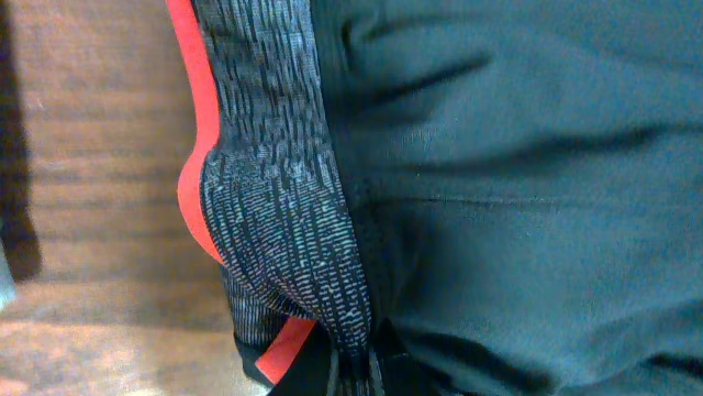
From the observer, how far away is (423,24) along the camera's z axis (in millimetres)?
147

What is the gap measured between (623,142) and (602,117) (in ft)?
0.05

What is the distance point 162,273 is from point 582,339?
16.6 centimetres

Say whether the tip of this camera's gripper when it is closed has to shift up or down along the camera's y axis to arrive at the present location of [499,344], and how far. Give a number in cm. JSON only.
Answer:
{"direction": "down", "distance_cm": 2.3}

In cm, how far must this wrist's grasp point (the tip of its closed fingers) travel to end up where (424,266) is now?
5.0

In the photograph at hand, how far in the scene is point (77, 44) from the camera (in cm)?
12.3

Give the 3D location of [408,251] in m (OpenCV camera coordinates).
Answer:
(0.020, 0.020, 0.136)

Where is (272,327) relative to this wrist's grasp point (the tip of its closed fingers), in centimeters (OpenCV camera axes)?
(-2.2, 0.2, 0.4)

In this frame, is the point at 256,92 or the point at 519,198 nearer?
the point at 256,92

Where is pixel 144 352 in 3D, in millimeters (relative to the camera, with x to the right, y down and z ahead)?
(-70, 51, 118)

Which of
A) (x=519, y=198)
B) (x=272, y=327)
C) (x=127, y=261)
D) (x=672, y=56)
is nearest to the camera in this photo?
(x=272, y=327)

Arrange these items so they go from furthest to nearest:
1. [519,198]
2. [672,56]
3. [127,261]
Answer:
[672,56] → [519,198] → [127,261]

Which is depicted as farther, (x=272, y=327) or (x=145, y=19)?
(x=145, y=19)

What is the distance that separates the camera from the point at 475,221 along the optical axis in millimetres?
142

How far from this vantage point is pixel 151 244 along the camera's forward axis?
122 mm

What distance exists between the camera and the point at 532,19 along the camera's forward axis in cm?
15.7

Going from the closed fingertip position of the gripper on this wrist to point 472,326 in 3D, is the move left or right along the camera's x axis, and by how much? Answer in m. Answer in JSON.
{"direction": "right", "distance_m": 0.047}

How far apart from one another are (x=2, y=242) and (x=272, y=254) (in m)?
0.10

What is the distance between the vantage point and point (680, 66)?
0.560 ft

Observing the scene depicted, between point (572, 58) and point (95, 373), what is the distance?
0.22 metres

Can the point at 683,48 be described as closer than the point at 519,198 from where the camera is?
No

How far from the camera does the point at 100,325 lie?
4.58 inches

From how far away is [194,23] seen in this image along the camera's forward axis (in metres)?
0.12

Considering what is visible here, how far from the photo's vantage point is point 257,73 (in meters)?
0.12

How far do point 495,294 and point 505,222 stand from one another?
0.03m

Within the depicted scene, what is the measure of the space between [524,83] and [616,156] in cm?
5.6

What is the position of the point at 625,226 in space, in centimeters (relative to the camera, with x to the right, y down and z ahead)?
(12.2, 1.2, 15.9)
